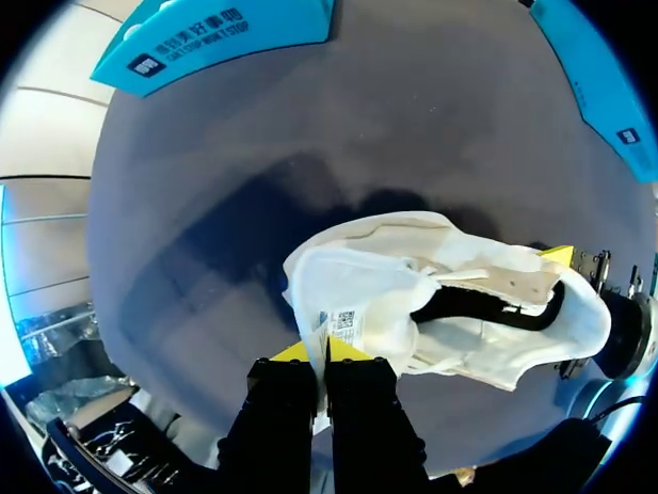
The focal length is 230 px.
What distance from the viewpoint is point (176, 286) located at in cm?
25.3

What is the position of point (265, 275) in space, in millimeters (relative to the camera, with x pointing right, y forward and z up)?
(-66, 227, -30)

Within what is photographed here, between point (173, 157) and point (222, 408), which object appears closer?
point (173, 157)

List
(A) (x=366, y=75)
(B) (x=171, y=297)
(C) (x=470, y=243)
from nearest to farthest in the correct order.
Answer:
1. (C) (x=470, y=243)
2. (A) (x=366, y=75)
3. (B) (x=171, y=297)

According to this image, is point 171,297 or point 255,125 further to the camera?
point 171,297

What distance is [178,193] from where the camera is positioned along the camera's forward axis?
23.9 cm

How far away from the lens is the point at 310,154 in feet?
0.676

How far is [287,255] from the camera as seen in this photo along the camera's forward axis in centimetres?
22.0

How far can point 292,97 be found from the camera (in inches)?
7.97

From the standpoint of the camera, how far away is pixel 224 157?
0.729 ft

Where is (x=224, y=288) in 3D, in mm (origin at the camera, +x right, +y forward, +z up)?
(-120, 238, -48)

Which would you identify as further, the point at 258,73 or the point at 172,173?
the point at 172,173

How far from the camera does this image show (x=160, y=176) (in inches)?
9.57

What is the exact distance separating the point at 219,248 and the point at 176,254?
7.8 centimetres

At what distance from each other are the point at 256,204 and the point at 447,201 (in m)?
0.188

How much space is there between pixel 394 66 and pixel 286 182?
17.8 cm

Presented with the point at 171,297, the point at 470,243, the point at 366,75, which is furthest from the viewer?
the point at 171,297

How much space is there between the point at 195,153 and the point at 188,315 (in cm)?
21.5

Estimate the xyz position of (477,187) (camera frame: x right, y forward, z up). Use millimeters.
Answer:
(145, 181, 59)

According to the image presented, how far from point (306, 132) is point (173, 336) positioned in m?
0.339

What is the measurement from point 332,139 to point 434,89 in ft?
0.420

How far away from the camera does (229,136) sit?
0.219 meters

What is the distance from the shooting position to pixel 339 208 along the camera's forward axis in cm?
20.7
